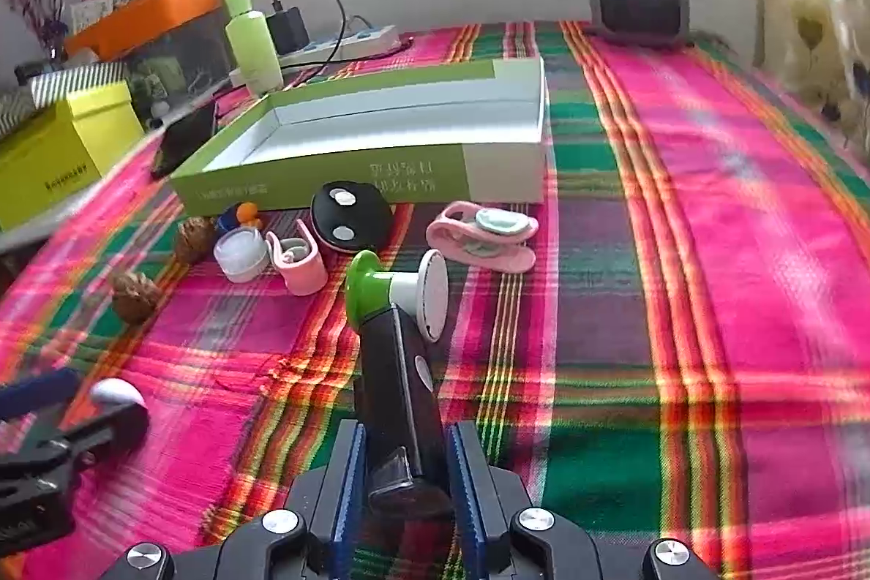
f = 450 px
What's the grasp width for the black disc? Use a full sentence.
A gripper closing on the black disc needs an opening of about 42 millimeters.
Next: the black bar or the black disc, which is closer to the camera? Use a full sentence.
Measured from the camera, the closer of the black bar and the black disc is the black bar.
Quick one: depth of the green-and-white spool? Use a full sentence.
The depth of the green-and-white spool is 160 millimeters.
